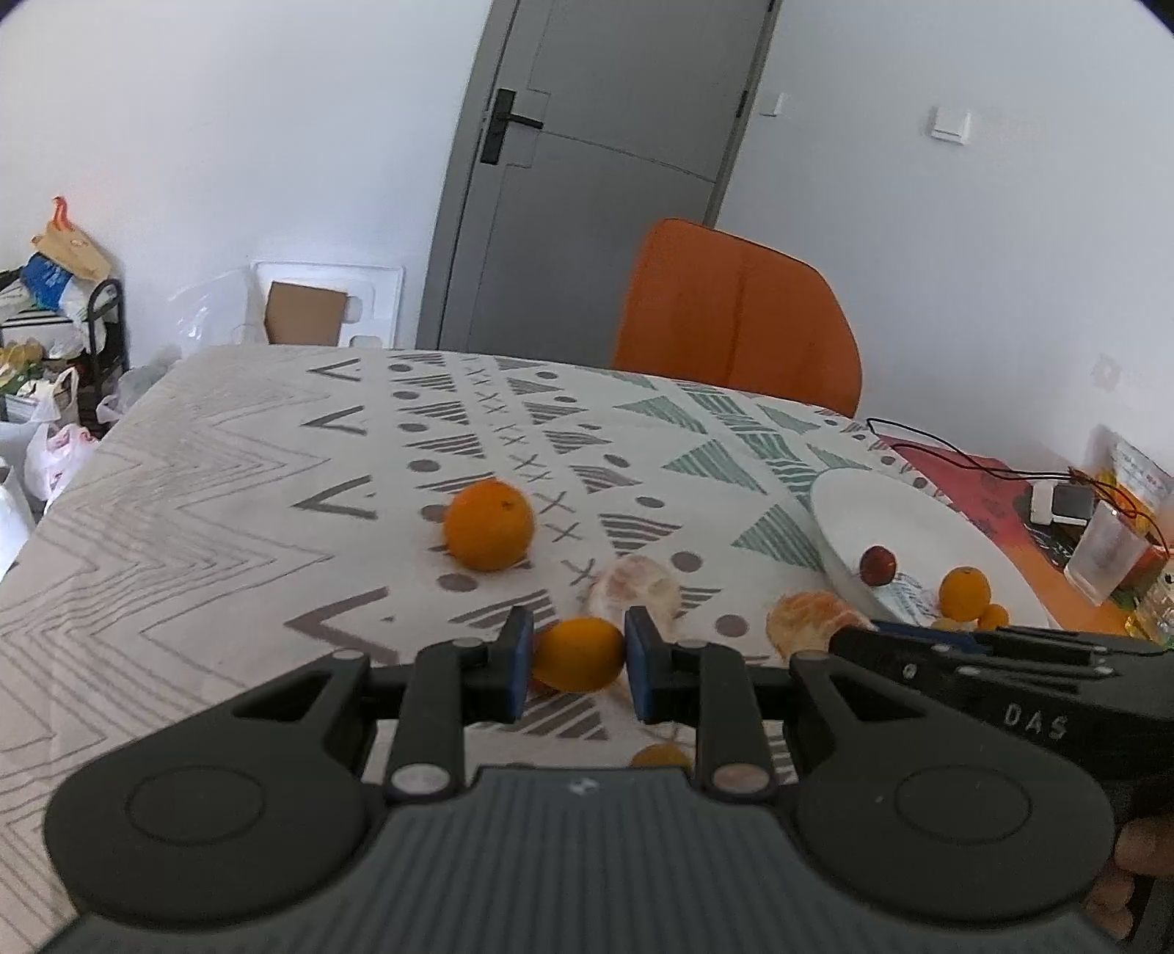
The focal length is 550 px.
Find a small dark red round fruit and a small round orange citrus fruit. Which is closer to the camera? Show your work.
Small dark red round fruit: pixel (878, 564), depth ≈ 29.8 cm
Small round orange citrus fruit: pixel (580, 654), depth ≈ 13.3 cm
Depths: 13.3 < 29.8
Answer: small round orange citrus fruit
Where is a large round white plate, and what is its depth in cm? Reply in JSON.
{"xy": [862, 508], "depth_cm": 35.6}
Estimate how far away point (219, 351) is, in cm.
36.4
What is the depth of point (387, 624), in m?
0.20
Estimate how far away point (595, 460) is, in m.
0.35
